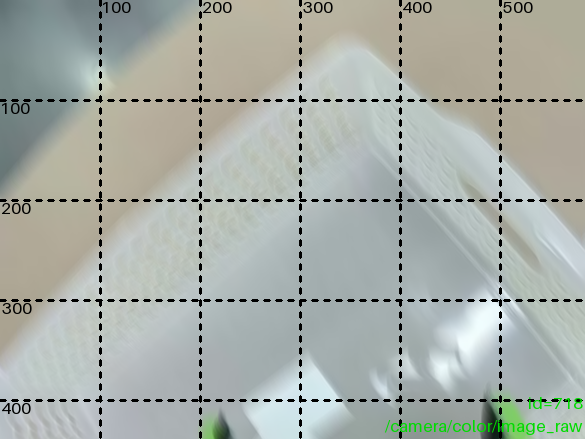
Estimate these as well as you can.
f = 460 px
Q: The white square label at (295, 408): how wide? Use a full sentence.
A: For the white square label at (295, 408), the width is 35 millimetres.
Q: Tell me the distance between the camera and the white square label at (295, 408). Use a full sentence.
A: Measured from the camera, the white square label at (295, 408) is 245 millimetres away.
